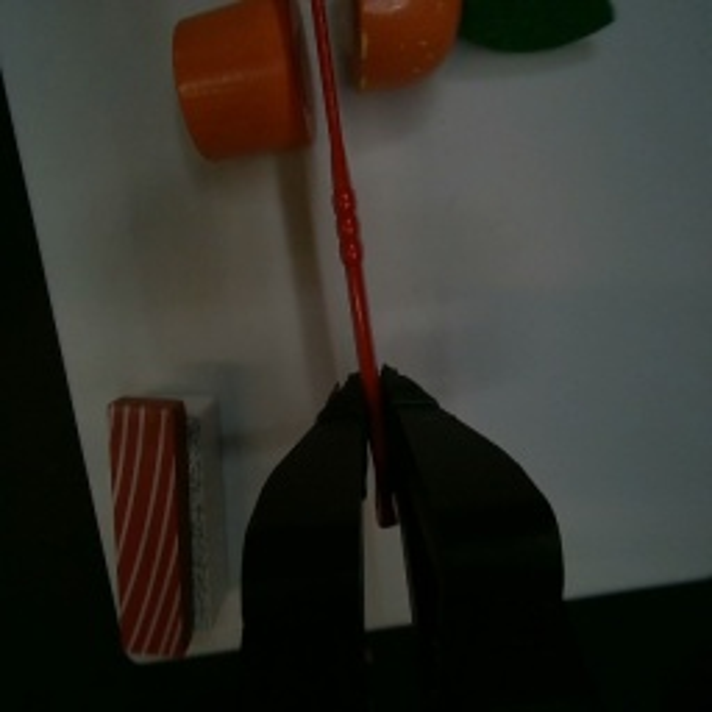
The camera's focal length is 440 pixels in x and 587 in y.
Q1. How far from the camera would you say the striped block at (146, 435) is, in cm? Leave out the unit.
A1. 15.0

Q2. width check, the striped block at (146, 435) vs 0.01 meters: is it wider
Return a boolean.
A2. true

